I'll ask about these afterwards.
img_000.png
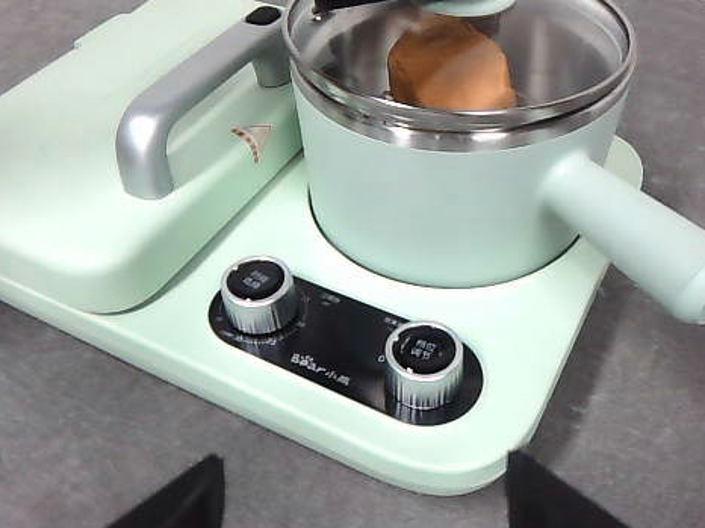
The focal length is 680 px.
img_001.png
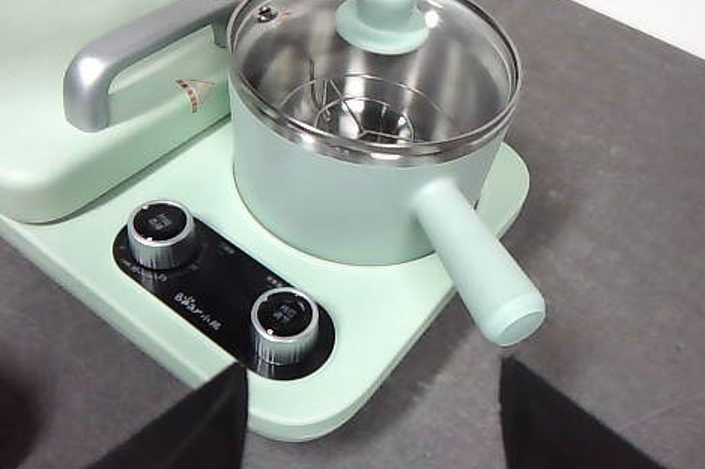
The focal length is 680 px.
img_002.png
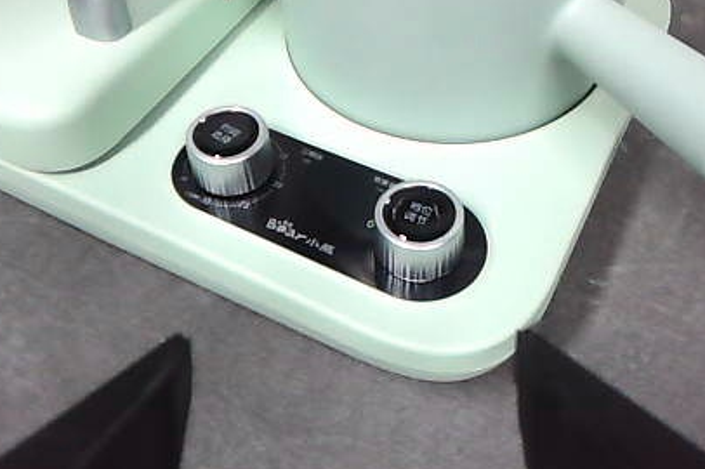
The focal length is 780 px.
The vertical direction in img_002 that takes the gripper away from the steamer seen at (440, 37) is down.
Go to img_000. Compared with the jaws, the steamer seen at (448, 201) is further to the right in the image.
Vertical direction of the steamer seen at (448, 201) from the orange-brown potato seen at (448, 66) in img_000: down
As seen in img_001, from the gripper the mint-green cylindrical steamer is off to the right.
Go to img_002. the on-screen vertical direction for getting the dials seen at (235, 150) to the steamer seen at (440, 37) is up
